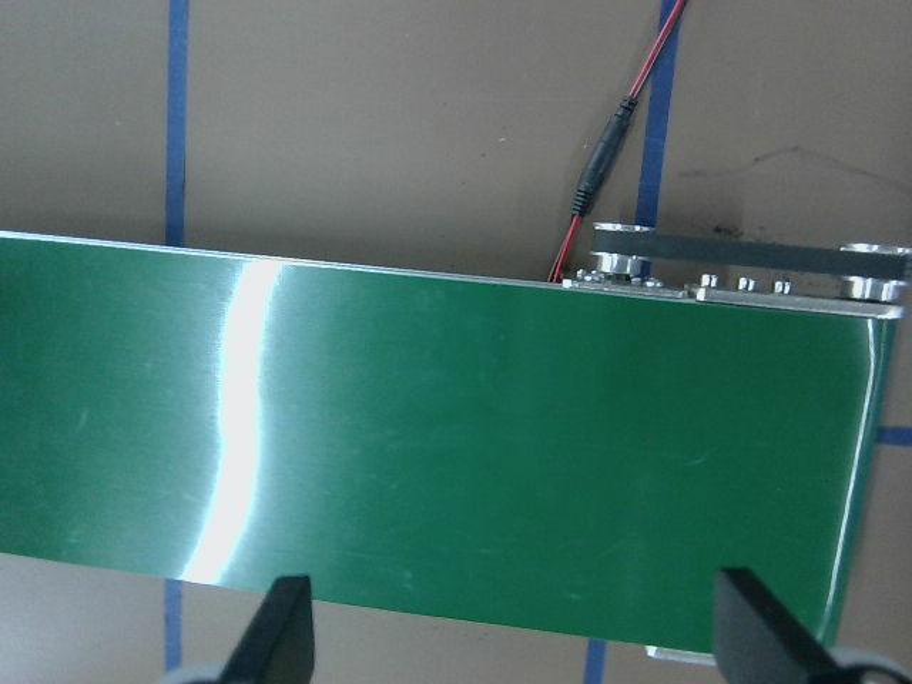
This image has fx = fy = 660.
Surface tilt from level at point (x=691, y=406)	0°
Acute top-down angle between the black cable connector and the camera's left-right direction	65°
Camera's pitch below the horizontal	79°
